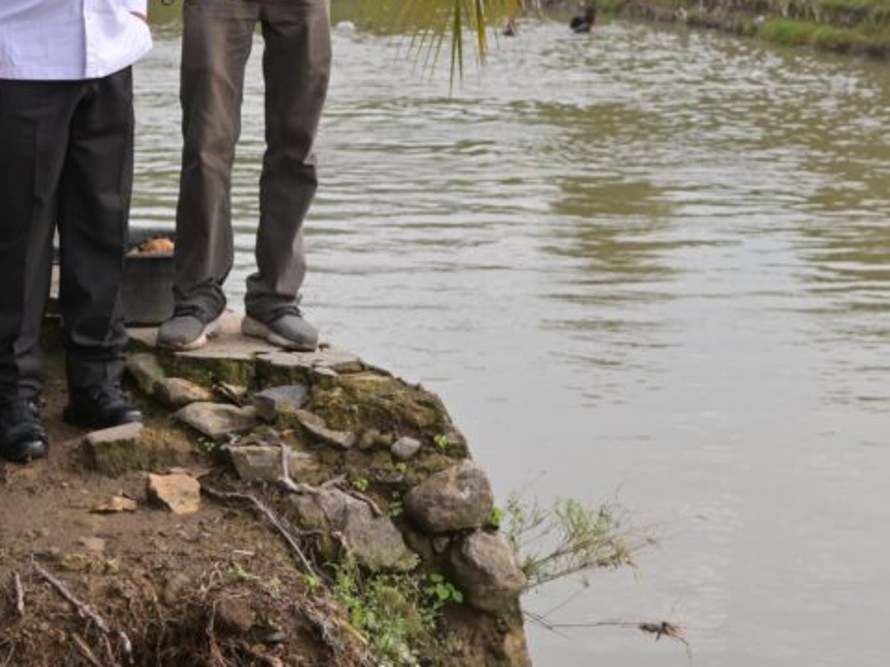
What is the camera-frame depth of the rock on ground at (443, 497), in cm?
518.0
